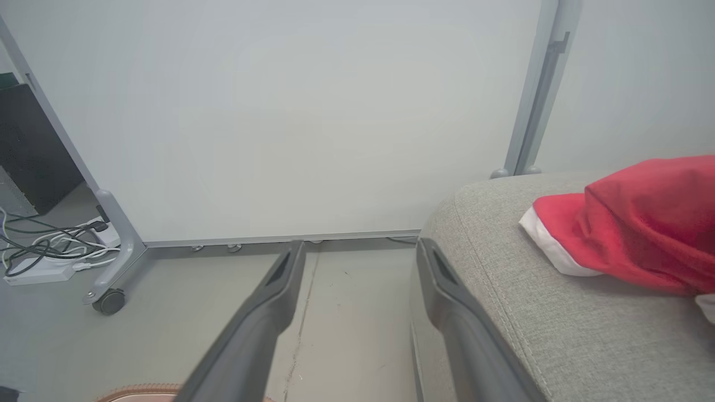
Give me the depth of the point at x=513, y=20. [inches] Answer: 18.3 in
In this picture, how far from the camera is the red garment at x=642, y=223 (inches)? Answer: 6.6 in
How far does the point at x=473, y=123 lie from the point of view of this shot (inches)? Answer: 22.4 in
Is the point at x=563, y=137 set back farther from the camera than the point at x=453, y=196? Answer: yes
